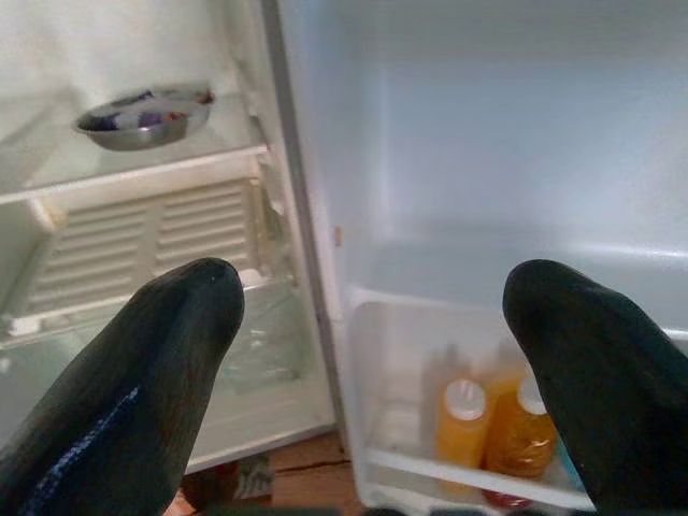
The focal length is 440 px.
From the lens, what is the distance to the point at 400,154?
0.961ft

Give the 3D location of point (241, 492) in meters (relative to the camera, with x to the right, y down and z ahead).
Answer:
(-0.181, 0.414, 0.764)

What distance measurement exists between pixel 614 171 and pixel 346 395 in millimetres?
254

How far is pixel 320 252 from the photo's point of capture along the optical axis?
264 millimetres

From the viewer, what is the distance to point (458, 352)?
1.380 ft

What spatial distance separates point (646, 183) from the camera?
26.5cm

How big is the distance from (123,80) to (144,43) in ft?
0.191

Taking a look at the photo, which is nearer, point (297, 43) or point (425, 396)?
point (297, 43)

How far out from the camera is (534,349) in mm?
91

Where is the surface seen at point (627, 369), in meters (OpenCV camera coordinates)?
(0.043, 0.017, 0.065)

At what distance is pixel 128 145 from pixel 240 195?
0.666 feet

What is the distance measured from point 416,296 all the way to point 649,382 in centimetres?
23.0

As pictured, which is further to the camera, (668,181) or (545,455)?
(545,455)

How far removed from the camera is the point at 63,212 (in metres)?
0.657

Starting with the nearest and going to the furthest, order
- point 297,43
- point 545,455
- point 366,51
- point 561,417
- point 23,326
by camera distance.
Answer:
1. point 561,417
2. point 297,43
3. point 366,51
4. point 545,455
5. point 23,326

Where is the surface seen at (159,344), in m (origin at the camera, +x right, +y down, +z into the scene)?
(-0.027, 0.013, 0.065)

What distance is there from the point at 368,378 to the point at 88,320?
334 mm

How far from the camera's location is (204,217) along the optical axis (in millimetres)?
612

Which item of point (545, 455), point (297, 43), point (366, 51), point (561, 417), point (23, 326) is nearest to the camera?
point (561, 417)

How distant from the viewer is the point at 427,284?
29.8 centimetres

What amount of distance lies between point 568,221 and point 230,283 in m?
0.267

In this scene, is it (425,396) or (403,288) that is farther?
(425,396)

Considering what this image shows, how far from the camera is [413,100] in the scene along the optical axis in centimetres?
26.8
